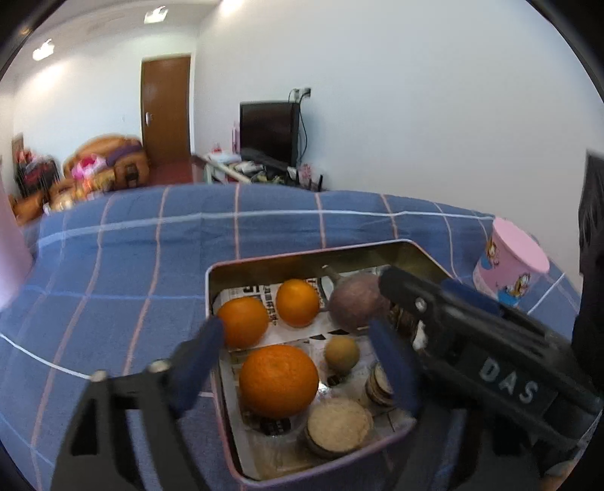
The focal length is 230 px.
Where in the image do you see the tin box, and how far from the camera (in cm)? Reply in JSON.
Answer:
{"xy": [296, 267], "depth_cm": 19.8}

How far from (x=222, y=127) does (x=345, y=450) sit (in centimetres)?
301.3

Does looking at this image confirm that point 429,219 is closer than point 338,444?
No

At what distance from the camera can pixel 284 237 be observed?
0.24 meters

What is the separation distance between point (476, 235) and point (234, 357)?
351 mm

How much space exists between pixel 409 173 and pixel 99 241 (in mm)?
1144

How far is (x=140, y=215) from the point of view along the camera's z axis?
221mm

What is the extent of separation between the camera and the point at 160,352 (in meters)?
0.15

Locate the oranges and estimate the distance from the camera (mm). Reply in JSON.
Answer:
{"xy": [278, 380], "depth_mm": 110}

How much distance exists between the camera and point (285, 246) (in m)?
0.24

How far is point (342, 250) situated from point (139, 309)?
196 mm

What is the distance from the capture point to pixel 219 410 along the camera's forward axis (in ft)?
0.28

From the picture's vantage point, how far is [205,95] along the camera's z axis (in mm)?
2595

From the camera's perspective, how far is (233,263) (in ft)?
0.57

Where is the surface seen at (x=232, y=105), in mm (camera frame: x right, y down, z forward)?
(-687, -1675, 2060)

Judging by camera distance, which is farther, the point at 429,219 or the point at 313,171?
the point at 313,171

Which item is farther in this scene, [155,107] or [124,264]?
[155,107]

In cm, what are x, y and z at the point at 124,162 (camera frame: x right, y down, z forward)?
(-221.9, -124.7, 219.7)

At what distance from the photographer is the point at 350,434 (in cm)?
9.0
